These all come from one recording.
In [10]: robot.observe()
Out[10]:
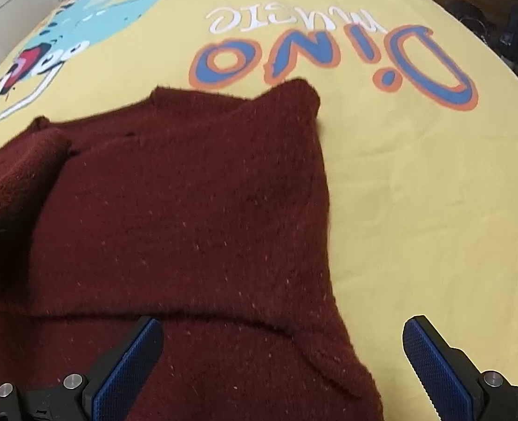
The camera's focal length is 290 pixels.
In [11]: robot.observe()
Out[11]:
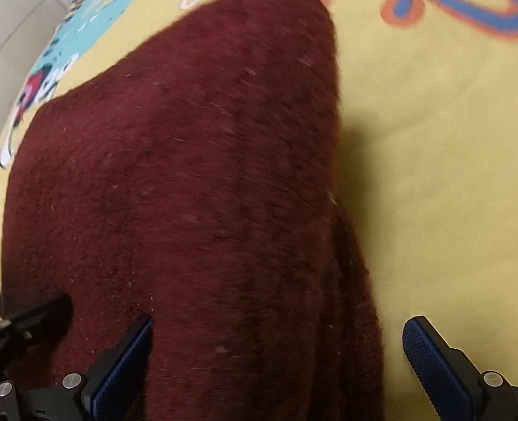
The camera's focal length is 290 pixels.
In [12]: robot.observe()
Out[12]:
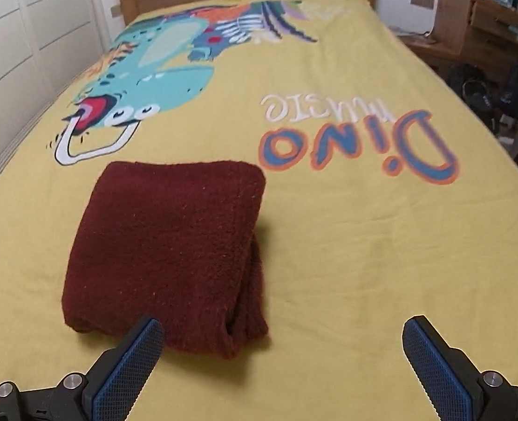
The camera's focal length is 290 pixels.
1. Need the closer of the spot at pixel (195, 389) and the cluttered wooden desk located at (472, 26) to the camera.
The spot at pixel (195, 389) sits closer.
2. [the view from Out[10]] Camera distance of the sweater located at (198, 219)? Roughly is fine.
I'd say 7 inches.
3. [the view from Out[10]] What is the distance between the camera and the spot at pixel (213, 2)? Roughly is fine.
It's about 17 inches away.
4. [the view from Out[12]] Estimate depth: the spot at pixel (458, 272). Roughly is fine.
It's roughly 11 inches from the lens.
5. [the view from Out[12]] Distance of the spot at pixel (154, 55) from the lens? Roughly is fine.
Its depth is about 38 inches.
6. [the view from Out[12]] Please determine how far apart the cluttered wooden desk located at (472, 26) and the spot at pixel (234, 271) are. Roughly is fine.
70 inches
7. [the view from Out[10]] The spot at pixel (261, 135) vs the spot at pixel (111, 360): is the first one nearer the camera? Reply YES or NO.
NO.
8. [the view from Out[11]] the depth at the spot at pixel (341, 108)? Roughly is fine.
Close to 6 inches.
